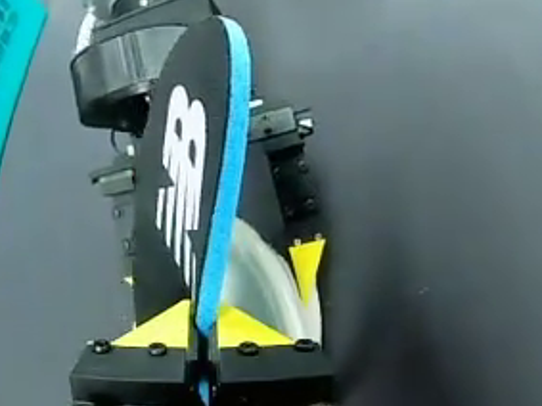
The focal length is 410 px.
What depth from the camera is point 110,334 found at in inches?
10.25

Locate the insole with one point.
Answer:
(186, 169)

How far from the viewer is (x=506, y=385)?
201 mm

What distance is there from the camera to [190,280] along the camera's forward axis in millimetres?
110

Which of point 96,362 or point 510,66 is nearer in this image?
point 96,362

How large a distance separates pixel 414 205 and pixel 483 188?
55mm

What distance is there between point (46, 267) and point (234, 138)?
27.5 cm

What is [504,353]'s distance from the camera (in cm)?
21.1

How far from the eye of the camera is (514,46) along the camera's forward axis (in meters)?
0.313

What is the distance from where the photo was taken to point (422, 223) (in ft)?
0.856

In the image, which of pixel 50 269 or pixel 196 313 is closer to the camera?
pixel 196 313

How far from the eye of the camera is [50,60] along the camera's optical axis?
431 millimetres

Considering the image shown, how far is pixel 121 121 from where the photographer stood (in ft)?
0.582

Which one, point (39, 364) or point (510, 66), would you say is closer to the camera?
point (39, 364)

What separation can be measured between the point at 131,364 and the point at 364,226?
212 mm

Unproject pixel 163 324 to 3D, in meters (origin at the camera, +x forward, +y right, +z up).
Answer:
(0.099, -0.027, -0.032)

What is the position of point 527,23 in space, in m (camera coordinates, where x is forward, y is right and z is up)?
(0.323, 0.271, 0.166)

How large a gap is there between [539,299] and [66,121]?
1.447 feet
